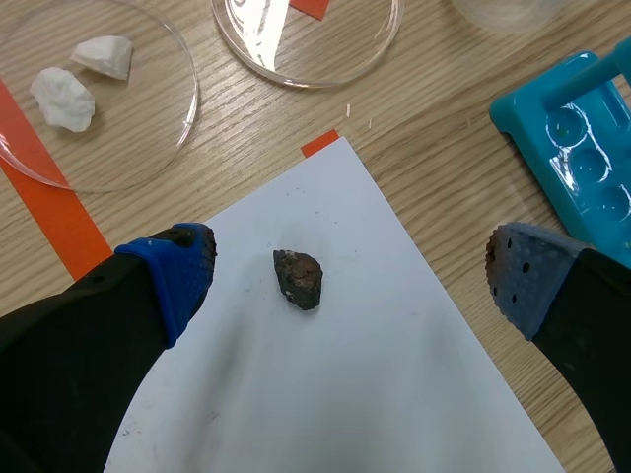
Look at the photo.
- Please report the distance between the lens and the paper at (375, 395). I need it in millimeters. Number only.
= 178
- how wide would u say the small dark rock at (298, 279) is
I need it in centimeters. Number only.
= 1.8
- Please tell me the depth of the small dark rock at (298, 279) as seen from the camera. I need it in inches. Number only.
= 6.2
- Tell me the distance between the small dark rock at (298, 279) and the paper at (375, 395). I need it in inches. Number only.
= 2.7
